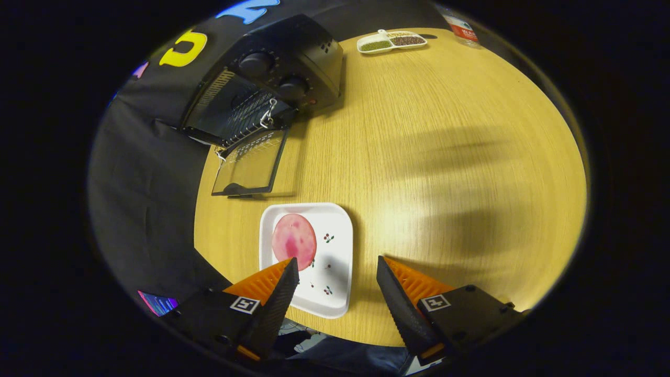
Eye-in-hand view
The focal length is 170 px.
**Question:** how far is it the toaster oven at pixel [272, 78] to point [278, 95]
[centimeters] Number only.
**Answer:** 3.7

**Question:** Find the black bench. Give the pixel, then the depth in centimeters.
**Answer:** no black bench in this image

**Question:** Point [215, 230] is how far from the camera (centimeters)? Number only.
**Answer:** 38.6

